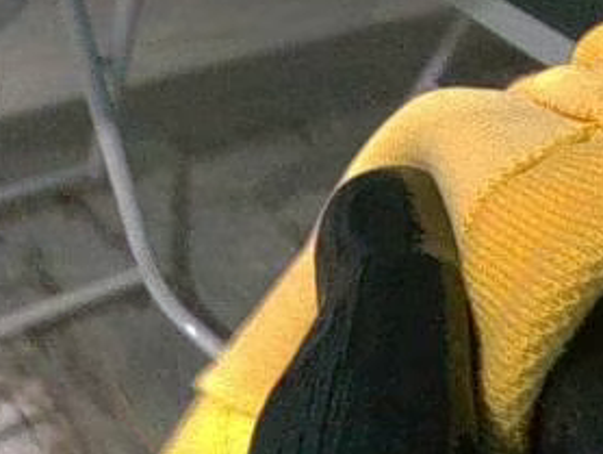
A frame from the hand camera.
<question>how far past the point at <595, 190> is the point at <408, 146>, depth-wise</question>
<answer>33 mm.</answer>
<question>Going by depth from the camera, is the point at <296, 379> the nearer one relative to the point at <532, 98>? True or false?</question>
<answer>True.</answer>
<question>In three-dimensional space, how far apart are the point at <361, 352> and the point at <408, 146>?</question>
<answer>43 mm.</answer>
<question>Checking: how far is the point at <467, 187> from my camera right now?</question>
<answer>76 mm.</answer>
<question>How far away from the viewer does the point at <361, 352> sit?</question>
<answer>61 mm.</answer>
